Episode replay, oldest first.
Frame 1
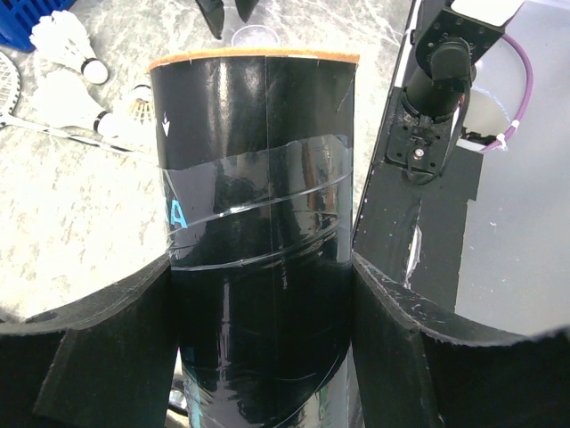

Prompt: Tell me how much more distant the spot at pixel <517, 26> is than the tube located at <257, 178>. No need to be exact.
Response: 0.41 m

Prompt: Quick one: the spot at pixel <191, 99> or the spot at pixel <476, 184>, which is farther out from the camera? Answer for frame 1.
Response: the spot at pixel <476, 184>

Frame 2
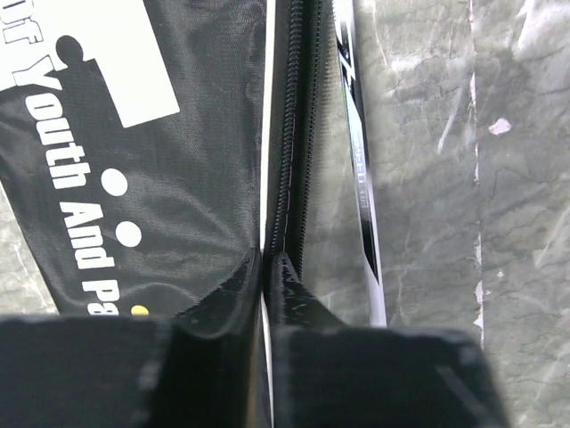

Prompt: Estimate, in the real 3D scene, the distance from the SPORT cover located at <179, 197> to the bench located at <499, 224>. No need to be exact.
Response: 0.14 m

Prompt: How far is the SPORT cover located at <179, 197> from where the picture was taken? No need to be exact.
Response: 0.17 m

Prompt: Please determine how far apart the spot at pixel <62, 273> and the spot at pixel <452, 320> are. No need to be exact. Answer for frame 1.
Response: 0.39 m

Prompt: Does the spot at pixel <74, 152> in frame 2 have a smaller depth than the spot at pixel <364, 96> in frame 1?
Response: yes

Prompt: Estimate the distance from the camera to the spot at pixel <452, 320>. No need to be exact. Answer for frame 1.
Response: 0.08 m

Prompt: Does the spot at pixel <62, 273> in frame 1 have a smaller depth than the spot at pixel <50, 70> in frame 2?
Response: no

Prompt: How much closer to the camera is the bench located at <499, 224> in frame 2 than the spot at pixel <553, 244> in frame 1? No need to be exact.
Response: 0.24 m

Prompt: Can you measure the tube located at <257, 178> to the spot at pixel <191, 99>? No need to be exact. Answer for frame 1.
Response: 0.03 m

